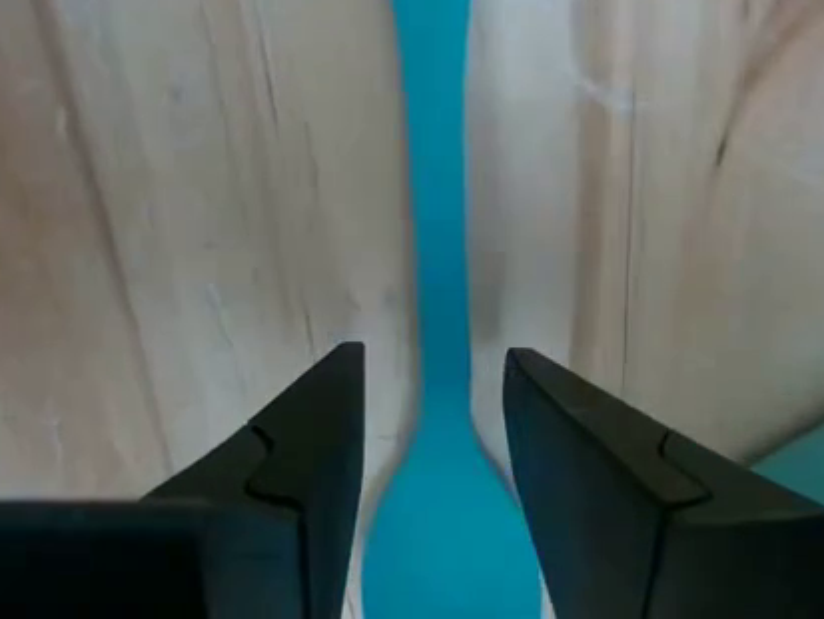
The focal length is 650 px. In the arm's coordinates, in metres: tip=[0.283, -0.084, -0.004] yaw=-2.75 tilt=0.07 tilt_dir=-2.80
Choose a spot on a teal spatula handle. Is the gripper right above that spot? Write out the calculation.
Teal spatula handle: at (429, 200)
Where the gripper would land: (432, 346)
Error right in the image ~ -0.002 m
Error up in the image ~ 0.028 m
Image right, in the arm's axes = (cos(yaw), sin(yaw)) = (cos(-2.75), sin(-2.75)) = (-0.924, -0.382)
Image up, in the arm's axes = (-sin(yaw), cos(yaw)) = (0.382, -0.924)
Move = error right * image right + error up * image up = -0.002 * (-0.924, -0.382) + 0.028 * (0.382, -0.924) = (0.013, -0.025) m
Target = tip + move = (0.283, -0.084) + (0.013, -0.025) = (0.296, -0.109) m
Distance to move = sqrt(0.013**2 + (-0.025)**2) = 0.028 m
Lined up (within 0.02 m)? 0.028 >= 0.02, so no
